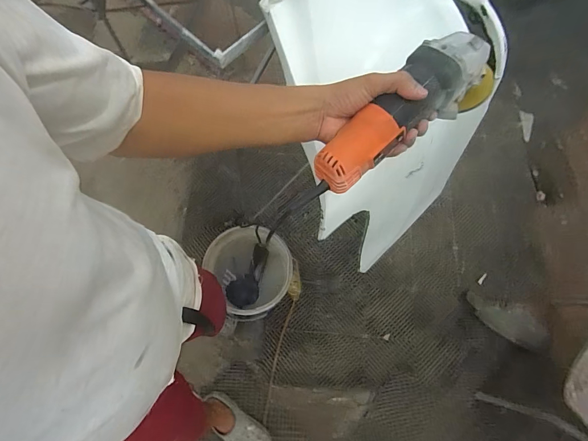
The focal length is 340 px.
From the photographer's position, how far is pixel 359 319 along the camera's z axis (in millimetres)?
1398

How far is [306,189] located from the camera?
149.6 cm

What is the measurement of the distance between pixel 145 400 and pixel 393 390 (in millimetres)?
1184

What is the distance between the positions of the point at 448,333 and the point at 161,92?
1.411 m

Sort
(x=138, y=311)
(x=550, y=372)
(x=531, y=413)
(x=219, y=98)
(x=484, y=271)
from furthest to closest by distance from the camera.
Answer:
1. (x=484, y=271)
2. (x=550, y=372)
3. (x=531, y=413)
4. (x=219, y=98)
5. (x=138, y=311)

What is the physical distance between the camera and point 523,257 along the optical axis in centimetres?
152.1

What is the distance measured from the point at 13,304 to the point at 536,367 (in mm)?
1602

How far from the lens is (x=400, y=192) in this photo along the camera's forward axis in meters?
0.748

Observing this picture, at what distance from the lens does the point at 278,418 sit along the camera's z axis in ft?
4.147

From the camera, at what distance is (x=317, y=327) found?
4.545 feet

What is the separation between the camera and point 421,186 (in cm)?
79.8

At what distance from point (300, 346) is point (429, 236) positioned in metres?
0.736

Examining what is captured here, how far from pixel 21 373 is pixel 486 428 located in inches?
61.70

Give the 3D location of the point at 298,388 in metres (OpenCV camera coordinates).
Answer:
(0.017, 0.656, 1.309)

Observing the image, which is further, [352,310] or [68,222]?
[352,310]

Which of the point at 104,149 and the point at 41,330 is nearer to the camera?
the point at 41,330

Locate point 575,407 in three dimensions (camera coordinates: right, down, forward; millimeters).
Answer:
(774, 515, 924)

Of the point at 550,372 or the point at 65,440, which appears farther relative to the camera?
the point at 550,372

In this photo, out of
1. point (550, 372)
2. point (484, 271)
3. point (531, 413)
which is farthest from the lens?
point (484, 271)

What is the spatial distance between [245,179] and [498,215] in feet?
3.967

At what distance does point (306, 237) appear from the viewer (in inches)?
58.56

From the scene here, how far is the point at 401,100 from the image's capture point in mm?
392

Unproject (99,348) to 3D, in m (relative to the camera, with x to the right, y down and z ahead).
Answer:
(-0.164, 0.108, 0.284)
